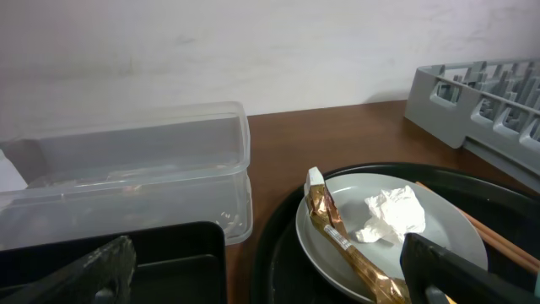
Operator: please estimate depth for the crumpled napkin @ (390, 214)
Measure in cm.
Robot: 29.2cm.
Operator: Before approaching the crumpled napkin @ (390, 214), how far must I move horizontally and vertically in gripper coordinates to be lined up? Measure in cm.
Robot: It's 12.8cm right and 11.5cm down.
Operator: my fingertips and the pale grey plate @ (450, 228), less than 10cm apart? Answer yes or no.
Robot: No.
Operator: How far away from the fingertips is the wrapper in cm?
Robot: Looks like 20.9cm.
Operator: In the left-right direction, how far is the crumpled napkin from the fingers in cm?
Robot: Should be 12.8cm right.
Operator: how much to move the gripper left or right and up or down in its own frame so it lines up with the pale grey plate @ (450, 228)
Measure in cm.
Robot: Go 20.4cm right and 13.9cm down.
